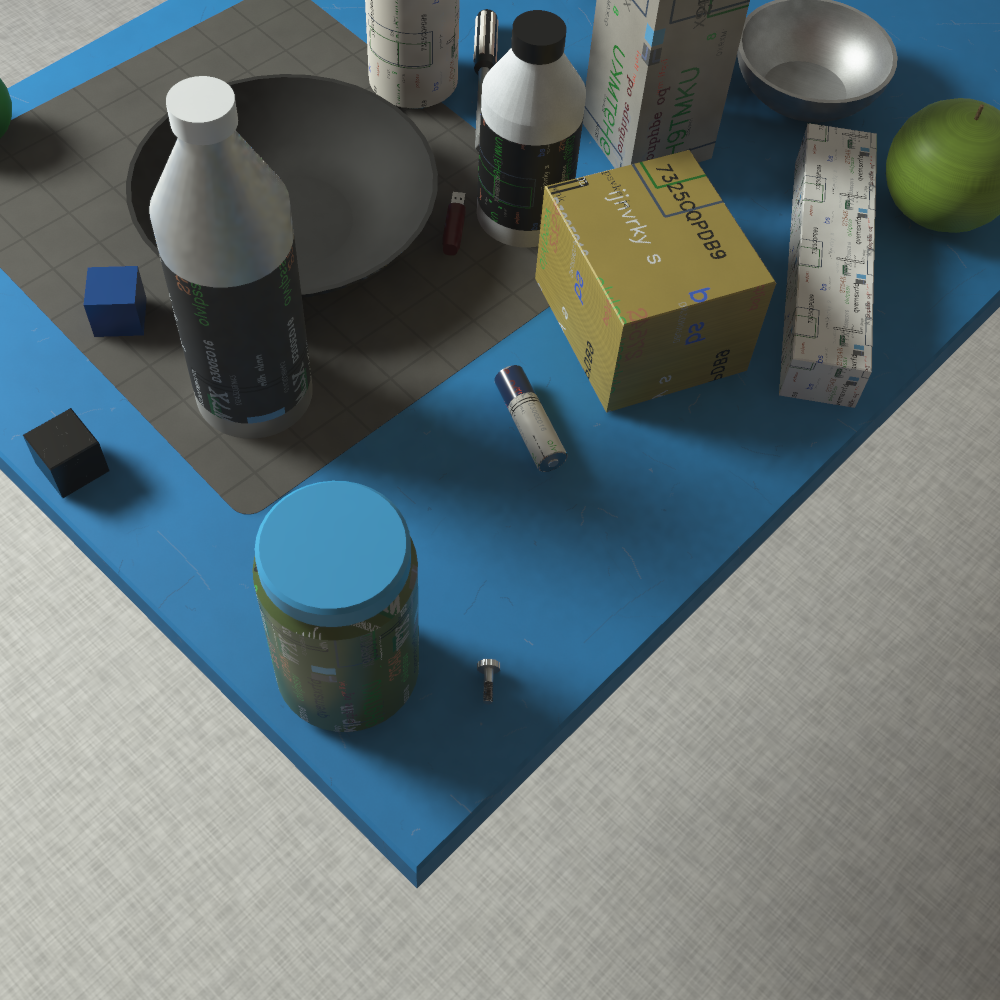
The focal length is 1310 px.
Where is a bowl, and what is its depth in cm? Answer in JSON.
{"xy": [815, 58], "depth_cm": 93.2}
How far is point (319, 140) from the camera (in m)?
0.856
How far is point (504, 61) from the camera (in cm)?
74.6
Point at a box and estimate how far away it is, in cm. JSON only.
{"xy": [650, 279], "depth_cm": 71.5}
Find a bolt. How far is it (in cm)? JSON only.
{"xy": [488, 673], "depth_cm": 66.5}
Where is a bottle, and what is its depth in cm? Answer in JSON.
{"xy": [231, 268], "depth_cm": 62.5}
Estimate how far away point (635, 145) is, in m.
0.836
